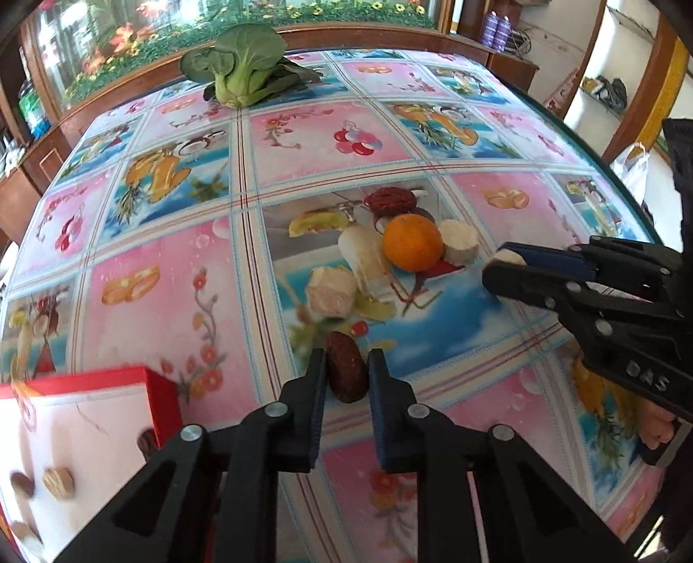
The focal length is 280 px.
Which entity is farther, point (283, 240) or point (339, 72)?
point (339, 72)

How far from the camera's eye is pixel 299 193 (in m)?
0.18

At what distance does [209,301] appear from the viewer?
0.14 meters

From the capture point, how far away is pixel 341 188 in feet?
0.60

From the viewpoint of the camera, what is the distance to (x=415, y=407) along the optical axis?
0.260 feet

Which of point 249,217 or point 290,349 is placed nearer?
point 290,349

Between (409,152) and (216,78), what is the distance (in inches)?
8.68

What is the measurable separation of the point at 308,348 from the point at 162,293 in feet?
0.31

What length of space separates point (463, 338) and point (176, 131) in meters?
0.34

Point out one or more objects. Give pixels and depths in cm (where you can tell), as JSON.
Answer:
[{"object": "round pale chunk", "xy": [459, 240], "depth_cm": 14.7}, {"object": "bok choy", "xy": [241, 72], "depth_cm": 21.7}, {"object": "tablecloth", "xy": [166, 271], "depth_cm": 14.7}, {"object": "red box", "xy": [67, 448]}, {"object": "blocky pale chunk", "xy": [330, 291], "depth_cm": 12.7}, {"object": "dark red date", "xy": [345, 373], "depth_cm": 11.1}]

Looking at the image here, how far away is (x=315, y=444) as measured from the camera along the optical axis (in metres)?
0.07

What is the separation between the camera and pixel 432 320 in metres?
0.14

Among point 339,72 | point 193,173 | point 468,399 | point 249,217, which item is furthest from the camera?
point 339,72

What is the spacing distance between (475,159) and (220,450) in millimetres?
271

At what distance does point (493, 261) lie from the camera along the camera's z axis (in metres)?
0.12

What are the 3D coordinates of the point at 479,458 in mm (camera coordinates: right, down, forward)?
(38, 50, 60)

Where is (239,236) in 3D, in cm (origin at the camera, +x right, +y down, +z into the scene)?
(-6.6, -2.8, 16.1)

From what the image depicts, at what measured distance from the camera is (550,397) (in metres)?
0.12
